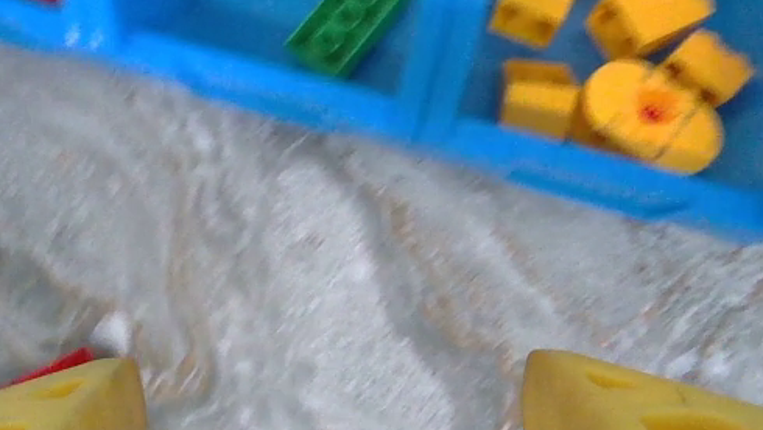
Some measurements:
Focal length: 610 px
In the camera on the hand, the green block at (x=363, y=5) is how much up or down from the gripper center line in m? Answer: 0.009 metres up
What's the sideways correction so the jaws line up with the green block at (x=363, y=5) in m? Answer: 0.019 metres right
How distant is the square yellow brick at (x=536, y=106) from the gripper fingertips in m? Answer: 0.221 metres
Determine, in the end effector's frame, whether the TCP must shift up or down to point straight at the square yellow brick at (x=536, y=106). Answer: down
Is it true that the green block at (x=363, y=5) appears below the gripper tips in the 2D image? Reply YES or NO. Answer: NO
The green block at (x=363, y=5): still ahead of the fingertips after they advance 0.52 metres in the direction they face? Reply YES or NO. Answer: NO
